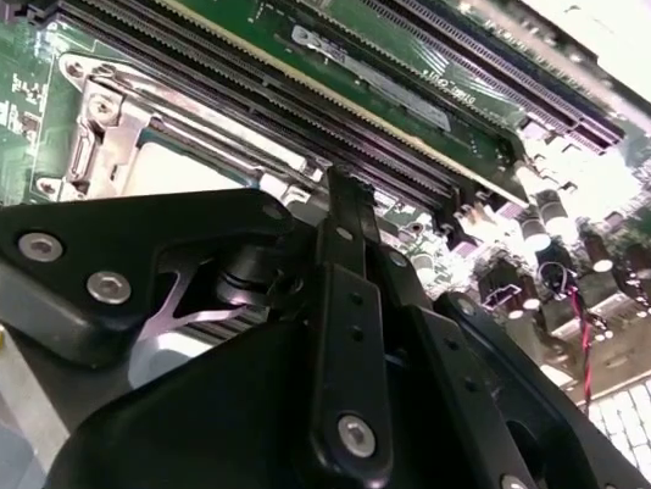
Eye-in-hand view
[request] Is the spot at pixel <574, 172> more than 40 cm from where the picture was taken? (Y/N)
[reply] N
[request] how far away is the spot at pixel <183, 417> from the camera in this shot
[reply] Around 6.2 cm
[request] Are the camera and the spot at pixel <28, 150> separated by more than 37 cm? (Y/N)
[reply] N
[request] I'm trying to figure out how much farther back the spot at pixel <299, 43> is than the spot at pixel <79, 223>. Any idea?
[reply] Around 3.3 cm
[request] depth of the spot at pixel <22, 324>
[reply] Around 6.8 cm
